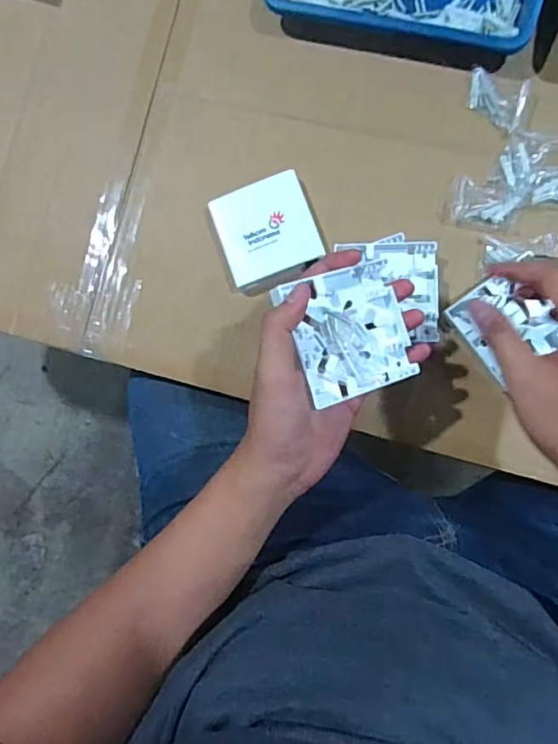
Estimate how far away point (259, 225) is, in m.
0.491
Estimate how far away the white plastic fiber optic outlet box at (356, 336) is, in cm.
37.9
